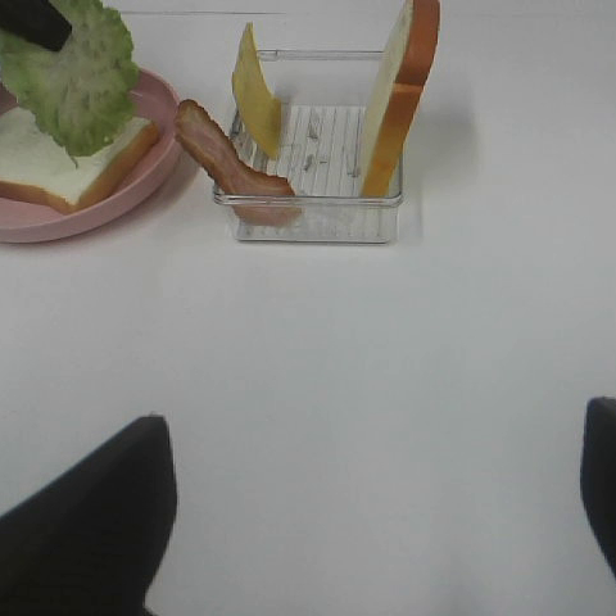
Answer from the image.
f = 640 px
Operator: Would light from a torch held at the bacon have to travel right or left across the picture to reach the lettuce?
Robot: left
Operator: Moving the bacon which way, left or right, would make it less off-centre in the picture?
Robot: right
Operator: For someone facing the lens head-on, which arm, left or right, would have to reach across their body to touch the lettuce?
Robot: left
